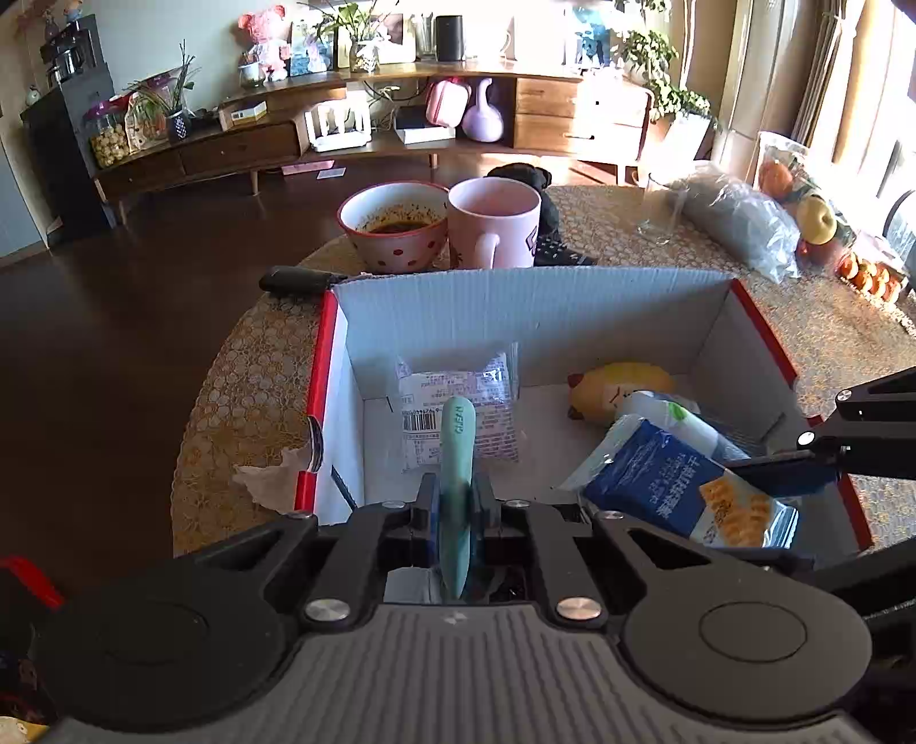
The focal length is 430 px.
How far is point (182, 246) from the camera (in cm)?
145.6
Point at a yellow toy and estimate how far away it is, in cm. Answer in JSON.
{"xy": [617, 384], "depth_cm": 27.0}
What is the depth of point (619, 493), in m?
0.146
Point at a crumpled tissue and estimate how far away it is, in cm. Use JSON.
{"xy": [269, 481], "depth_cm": 25.1}
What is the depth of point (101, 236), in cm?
163.8
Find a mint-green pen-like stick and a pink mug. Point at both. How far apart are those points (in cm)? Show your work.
Mint-green pen-like stick: pixel (458, 452), depth ≈ 14.2 cm
Pink mug: pixel (492, 222), depth ≈ 32.5 cm
Offset across the image ≈ 15.2 cm
Depth offset = 32.5 - 14.2 = 18.3 cm
Straight-line distance = √(offset across the image² + depth offset²) = √(15.2² + 18.3²) = 23.8 cm
